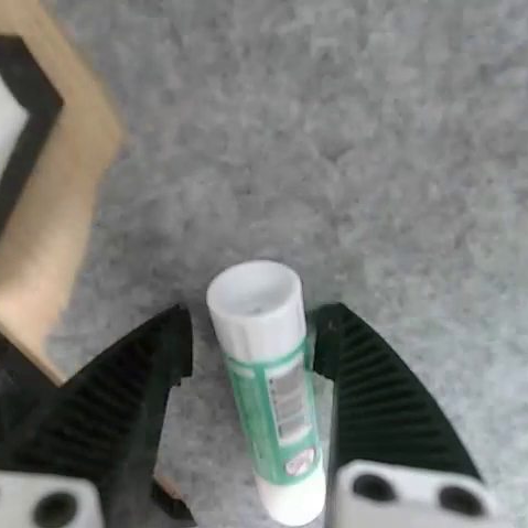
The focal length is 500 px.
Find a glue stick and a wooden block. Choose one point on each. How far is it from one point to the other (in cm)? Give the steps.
Glue stick: pixel (254, 298), depth ≈ 10.5 cm
Wooden block: pixel (21, 294), depth ≈ 12.0 cm
Offset across the image ≈ 5.5 cm
Depth offset = 12.0 - 10.5 = 1.5 cm
Distance = √(offset across the image² + depth offset²) = √(5.5² + 1.5²) = 5.7 cm
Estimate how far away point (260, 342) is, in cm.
10.6
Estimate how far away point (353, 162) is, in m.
0.098
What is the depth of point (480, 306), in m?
0.117
